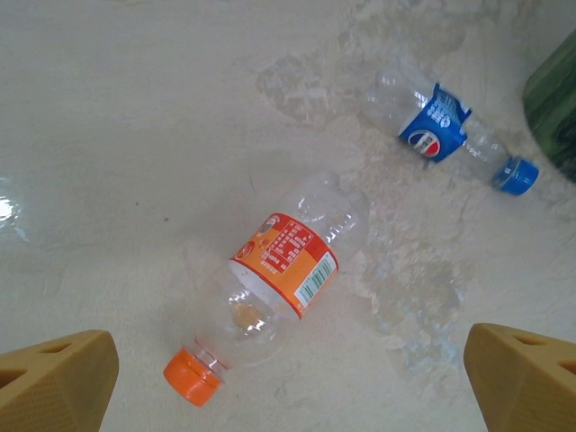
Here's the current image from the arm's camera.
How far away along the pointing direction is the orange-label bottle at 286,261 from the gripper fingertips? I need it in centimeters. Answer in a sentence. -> That'd be 9.7 centimeters.
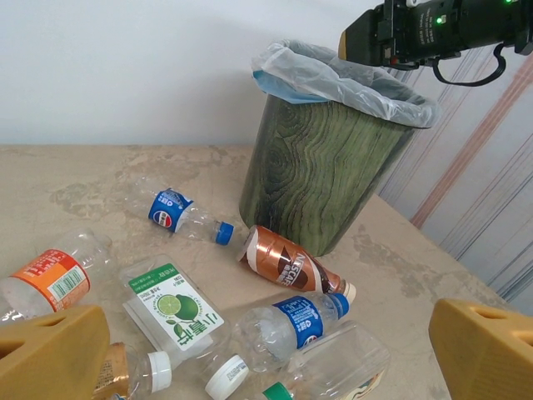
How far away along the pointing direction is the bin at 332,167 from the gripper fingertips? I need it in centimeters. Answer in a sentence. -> That'd be 30.5 centimeters.
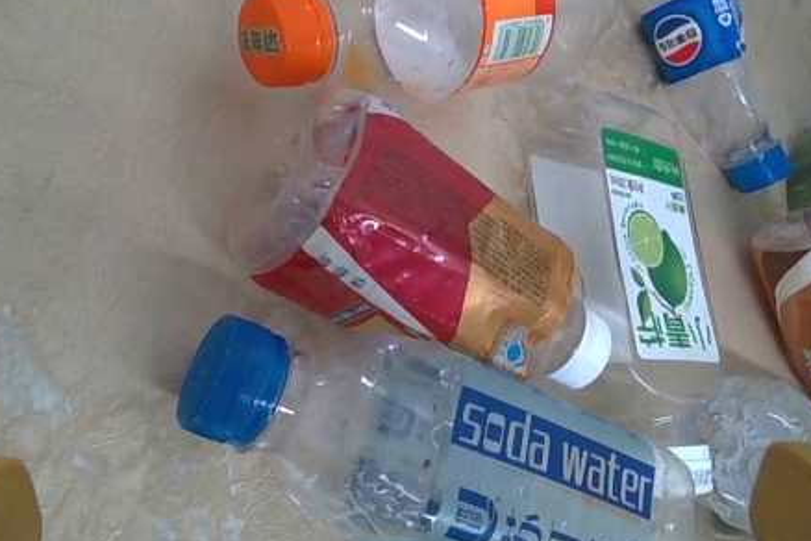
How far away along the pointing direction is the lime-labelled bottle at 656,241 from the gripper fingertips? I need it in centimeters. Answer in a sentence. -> That'd be 18.6 centimeters.
